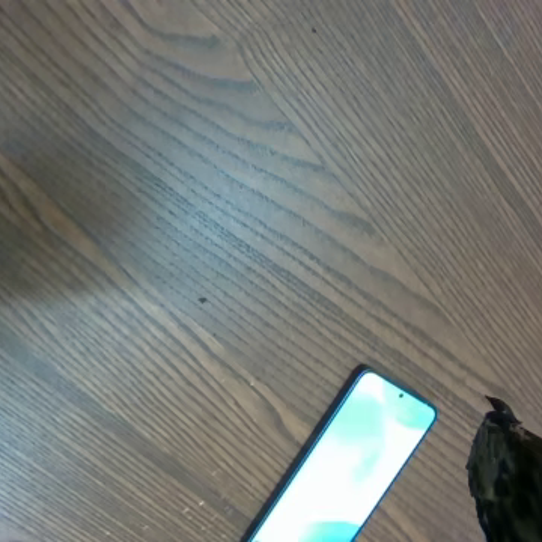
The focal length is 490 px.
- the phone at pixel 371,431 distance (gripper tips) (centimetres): 28
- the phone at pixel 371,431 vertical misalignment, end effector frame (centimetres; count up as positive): -17
